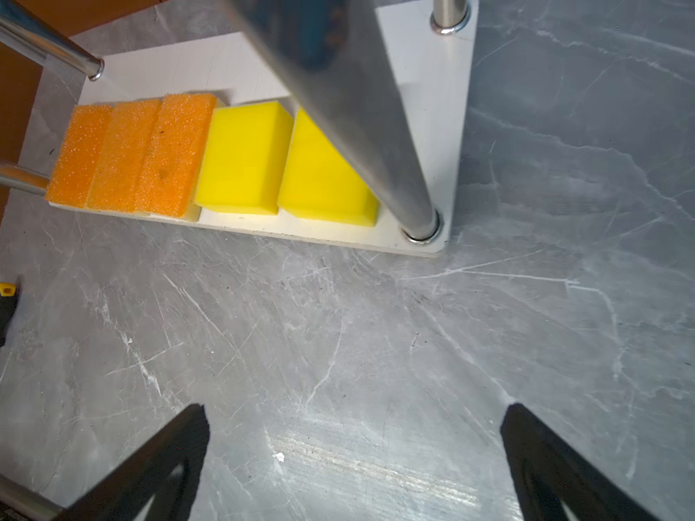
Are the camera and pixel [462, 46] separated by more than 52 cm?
no
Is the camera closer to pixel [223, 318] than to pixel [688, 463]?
no
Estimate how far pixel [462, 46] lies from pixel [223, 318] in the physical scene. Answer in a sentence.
The distance from pixel [223, 318] to pixel [462, 46] is 33.8 cm.
